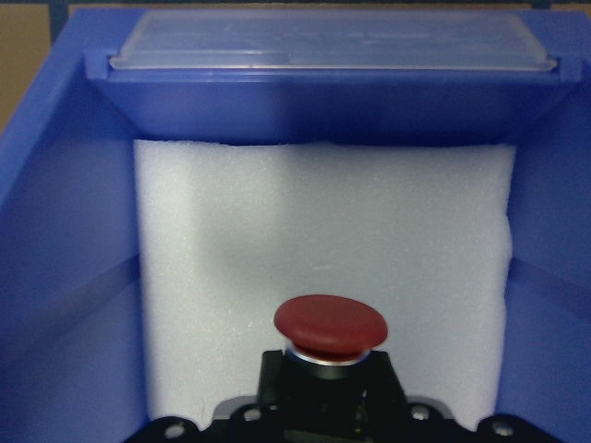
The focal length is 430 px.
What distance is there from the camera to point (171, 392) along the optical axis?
0.684 feet

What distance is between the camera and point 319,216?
19.6cm

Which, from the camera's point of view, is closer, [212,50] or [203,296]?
[212,50]

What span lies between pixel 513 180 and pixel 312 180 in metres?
0.090

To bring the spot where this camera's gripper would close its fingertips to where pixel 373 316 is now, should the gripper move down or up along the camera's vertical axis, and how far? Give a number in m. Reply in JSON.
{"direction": "up", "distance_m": 0.027}

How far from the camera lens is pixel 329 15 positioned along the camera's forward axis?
0.168m

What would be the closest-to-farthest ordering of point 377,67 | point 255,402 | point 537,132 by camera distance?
point 255,402, point 377,67, point 537,132

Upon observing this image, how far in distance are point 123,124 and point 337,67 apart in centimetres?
9.1

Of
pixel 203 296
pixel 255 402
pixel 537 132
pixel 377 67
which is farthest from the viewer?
pixel 203 296

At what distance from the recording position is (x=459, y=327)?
20.4 centimetres

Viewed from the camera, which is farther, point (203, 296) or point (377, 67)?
point (203, 296)

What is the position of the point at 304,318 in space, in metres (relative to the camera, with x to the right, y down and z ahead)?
(0.002, 0.031, 0.138)

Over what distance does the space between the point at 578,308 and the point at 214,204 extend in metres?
0.150

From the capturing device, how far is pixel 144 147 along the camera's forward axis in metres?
0.190

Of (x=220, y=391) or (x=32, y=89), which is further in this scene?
(x=220, y=391)

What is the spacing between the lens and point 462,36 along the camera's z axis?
0.525 feet

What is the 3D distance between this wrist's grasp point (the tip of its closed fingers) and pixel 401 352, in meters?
0.059

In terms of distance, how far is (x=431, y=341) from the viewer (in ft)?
0.674

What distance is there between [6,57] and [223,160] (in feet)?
0.416

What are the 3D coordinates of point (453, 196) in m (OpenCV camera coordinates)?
(0.071, -0.012, 0.195)

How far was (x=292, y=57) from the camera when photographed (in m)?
0.153

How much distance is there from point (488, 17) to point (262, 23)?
88mm

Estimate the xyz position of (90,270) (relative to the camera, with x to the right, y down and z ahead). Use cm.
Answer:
(-7.5, 1.7, 15.6)

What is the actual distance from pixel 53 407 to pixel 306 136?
0.138 m

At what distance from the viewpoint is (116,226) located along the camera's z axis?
0.578 feet

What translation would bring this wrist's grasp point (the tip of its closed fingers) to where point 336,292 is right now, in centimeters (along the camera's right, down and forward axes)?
(0.6, -2.5, 4.1)

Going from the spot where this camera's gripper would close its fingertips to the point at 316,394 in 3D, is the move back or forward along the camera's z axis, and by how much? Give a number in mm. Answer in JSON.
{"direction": "back", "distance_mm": 23}
